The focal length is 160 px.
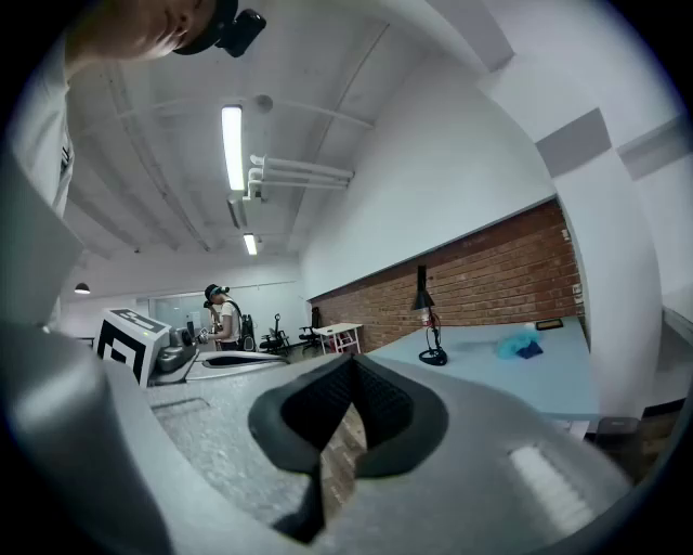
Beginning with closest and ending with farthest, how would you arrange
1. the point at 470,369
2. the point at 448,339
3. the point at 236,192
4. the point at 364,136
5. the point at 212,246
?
the point at 470,369 → the point at 448,339 → the point at 364,136 → the point at 236,192 → the point at 212,246

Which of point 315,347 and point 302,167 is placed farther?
point 315,347

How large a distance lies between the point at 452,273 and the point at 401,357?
774 mm

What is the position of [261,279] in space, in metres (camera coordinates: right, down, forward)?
(-2.728, 0.176, 4.700)

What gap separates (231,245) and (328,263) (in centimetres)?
356.5

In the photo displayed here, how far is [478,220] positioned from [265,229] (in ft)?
13.516

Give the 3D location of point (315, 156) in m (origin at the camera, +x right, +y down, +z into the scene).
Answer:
(-0.449, -1.541, 1.869)

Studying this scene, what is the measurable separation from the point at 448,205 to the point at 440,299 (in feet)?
2.556

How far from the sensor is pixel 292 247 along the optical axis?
4927 millimetres

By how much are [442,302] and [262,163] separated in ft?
7.482

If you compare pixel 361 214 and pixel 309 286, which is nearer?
pixel 361 214

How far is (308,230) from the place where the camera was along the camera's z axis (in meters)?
3.980

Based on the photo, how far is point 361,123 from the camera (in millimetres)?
1470

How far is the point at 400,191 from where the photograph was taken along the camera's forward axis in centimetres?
140.3

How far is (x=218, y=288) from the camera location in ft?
4.772

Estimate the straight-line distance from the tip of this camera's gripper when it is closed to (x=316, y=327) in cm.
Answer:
454.2

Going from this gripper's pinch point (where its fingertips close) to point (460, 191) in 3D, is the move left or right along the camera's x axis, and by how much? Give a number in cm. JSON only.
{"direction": "right", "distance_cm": 76.9}

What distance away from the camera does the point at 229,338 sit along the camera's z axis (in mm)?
1348

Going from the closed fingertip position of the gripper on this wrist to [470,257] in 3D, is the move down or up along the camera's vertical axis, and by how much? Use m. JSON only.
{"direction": "up", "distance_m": 0.171}

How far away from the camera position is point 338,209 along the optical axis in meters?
2.486

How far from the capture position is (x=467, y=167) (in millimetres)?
846

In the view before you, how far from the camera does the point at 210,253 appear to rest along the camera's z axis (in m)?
4.127

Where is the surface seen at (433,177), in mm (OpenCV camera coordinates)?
(652, -747, 1083)

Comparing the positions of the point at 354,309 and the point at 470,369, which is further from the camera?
the point at 354,309

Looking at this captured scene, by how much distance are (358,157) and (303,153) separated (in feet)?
2.751

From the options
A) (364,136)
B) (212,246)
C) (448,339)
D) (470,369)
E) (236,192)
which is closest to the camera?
(470,369)

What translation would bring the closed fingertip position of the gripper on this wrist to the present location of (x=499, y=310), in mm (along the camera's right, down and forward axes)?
(1035, 202, 769)
